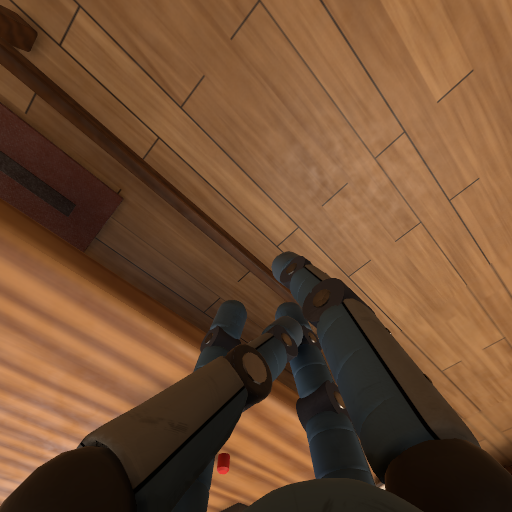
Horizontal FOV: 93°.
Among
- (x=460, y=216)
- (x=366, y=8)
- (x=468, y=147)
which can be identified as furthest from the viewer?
(x=460, y=216)

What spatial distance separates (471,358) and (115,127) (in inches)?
86.13

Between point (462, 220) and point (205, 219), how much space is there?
1.105 metres

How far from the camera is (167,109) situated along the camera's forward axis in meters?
0.846

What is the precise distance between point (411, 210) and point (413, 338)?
2.562 ft

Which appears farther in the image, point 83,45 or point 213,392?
point 83,45

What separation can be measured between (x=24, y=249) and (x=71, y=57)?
90.6 cm

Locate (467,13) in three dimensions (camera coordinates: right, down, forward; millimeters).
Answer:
(658, -754, 753)

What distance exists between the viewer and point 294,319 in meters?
0.133

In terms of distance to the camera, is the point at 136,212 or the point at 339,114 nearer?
the point at 339,114

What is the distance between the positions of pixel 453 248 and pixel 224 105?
3.840 ft

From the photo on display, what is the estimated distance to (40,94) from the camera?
620 millimetres

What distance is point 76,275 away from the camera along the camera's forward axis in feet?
0.830

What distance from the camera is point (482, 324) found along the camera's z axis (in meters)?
1.343

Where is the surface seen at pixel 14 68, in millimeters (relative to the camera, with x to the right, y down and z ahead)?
(-593, -460, 595)

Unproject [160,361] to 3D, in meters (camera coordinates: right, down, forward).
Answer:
(-0.119, 0.132, 0.302)

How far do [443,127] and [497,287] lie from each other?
895 mm

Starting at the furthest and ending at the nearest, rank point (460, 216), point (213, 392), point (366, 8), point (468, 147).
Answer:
point (460, 216) → point (468, 147) → point (366, 8) → point (213, 392)

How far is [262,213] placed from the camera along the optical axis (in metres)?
1.024

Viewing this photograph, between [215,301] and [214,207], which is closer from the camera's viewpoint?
[214,207]

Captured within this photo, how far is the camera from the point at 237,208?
101.1 cm

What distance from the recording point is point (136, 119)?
2.812 feet

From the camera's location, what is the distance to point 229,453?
405mm
